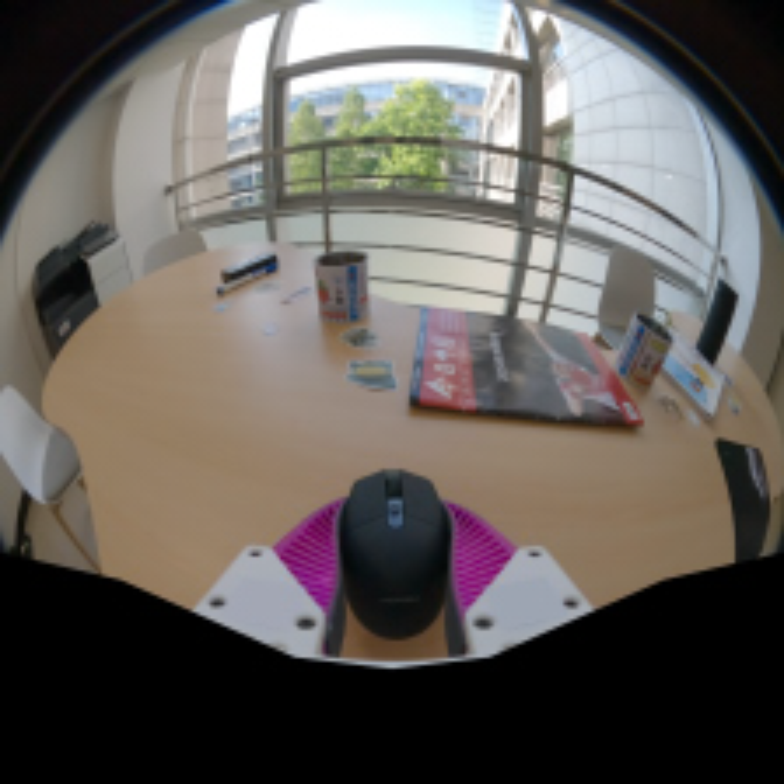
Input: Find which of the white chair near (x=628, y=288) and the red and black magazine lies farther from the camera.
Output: The white chair
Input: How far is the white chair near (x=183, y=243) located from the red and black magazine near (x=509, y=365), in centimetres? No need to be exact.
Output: 151 cm
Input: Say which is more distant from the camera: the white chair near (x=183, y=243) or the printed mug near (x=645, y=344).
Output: The white chair
